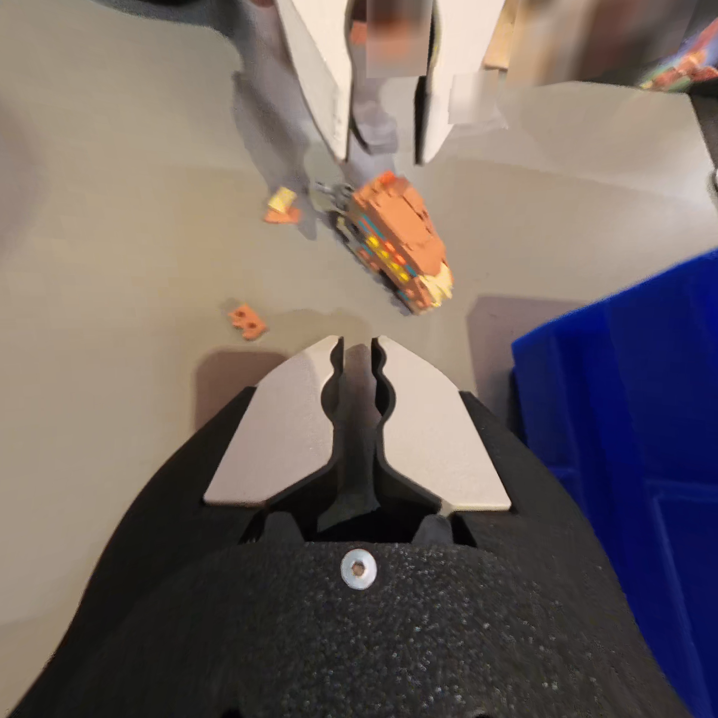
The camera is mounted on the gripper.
[request] How far back from the lens is the small brick model seen at (399, 249) in inches? Answer in JSON.
[reply] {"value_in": 5.7}
[request] How far back from the lens is the grey table seen at (116, 194) in inches? Answer in JSON.
[reply] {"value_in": 6.3}
[request] How far back from the lens is the point at (407, 478) in inches? Answer in JSON.
[reply] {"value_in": 2.7}
[request] How far back from the lens is the point at (132, 413) in inches? Answer in JSON.
[reply] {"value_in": 5.4}
[request] How far back from the lens is the point at (411, 110) in inches? Answer in JSON.
[reply] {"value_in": 8.7}
[request] How far back from the lens is the point at (555, 244) in inches? Answer in JSON.
[reply] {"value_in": 8.7}
[request] 4 in — is the point at (54, 11) closer than that to the camera? Answer in JSON.
[reply] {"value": false}
